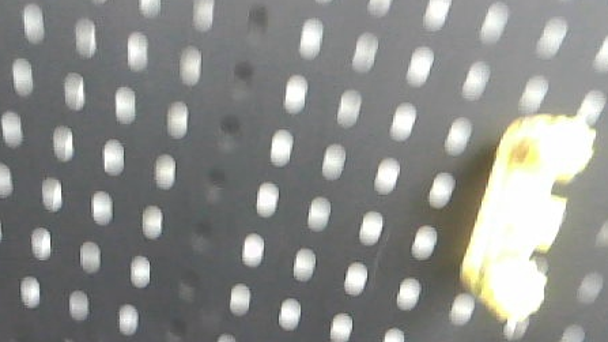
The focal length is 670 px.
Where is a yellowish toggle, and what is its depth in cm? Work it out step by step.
Location: (522, 220)
Edges: (490, 310), (557, 114)
Apparent span = sqrt((557 - 490)^2 + (310 - 114)^2) = 207 px
Actual span ≈ 5.9 cm
Depth = focal length * actual span / apparent span = 670 * 5.9 / 207 = 19.1 cm
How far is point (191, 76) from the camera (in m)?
0.20
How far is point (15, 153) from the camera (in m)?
0.21
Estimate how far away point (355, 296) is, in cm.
20.5
